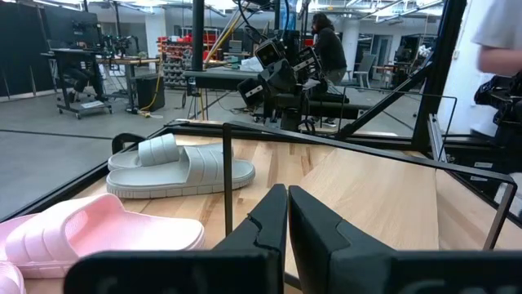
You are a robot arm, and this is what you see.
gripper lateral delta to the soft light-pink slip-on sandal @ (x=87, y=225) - 20.8 cm to the left.
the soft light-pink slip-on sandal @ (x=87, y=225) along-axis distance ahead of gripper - 15.0 cm.
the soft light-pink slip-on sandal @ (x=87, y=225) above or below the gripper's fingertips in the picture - Below.
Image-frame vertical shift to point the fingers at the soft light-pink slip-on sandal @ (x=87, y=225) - Down.
